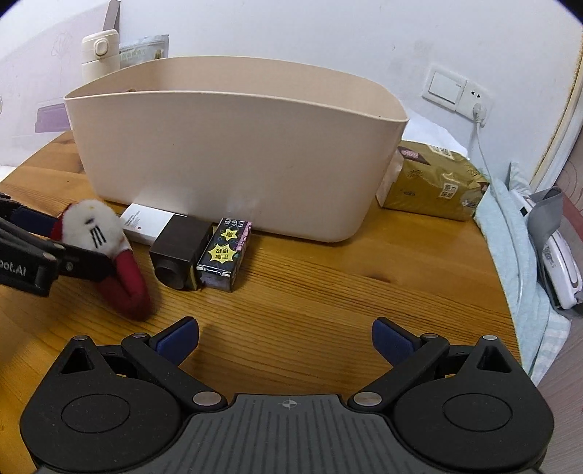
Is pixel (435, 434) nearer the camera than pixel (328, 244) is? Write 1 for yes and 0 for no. 1
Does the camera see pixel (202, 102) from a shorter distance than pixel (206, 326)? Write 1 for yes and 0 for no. 1
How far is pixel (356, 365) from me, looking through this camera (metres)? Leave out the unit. 0.162
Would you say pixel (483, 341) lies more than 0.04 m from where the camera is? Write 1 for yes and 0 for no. 1
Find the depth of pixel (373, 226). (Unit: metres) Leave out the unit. 0.261
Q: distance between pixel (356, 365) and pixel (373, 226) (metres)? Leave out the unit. 0.146
